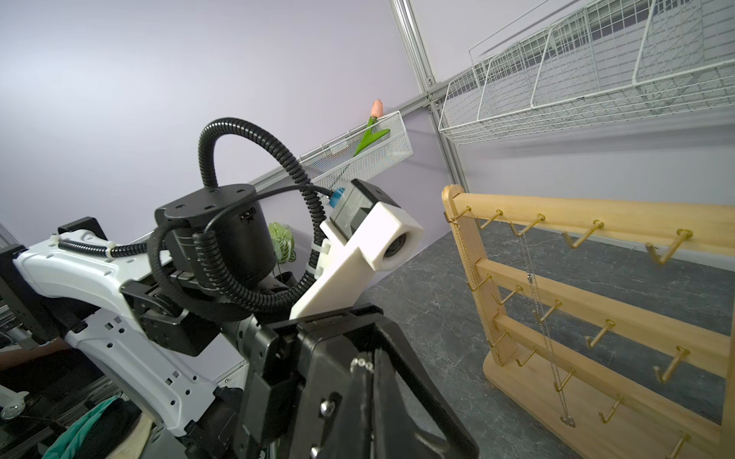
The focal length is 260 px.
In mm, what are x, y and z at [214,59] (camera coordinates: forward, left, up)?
(584, 351, 347)

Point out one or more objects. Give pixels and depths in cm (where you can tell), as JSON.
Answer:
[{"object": "gold chain", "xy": [464, 255]}, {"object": "silver chain", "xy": [536, 303]}, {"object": "necklace", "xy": [360, 364]}, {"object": "stand", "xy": [596, 310], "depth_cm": 21.9}]

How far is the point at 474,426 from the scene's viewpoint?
0.347 m

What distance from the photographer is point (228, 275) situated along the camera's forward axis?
0.149 meters

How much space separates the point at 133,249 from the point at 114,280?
3.1cm

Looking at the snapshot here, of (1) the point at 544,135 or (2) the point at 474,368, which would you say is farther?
(1) the point at 544,135

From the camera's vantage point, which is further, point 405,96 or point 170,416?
point 405,96

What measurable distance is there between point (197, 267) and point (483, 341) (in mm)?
455

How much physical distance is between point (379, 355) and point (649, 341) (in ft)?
0.764

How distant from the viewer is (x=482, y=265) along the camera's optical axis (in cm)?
31.4

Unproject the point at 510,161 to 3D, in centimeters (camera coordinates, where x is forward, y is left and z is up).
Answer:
(65.5, -35.9, 14.5)

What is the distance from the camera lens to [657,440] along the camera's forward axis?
0.256m

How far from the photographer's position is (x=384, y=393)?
0.072 meters

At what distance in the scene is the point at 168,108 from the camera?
56.9cm

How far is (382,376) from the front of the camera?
0.258 feet

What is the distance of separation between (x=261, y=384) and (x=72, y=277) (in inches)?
10.22

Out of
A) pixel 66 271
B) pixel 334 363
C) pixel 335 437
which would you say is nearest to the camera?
pixel 335 437

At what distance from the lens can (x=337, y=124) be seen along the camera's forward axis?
69.6 centimetres
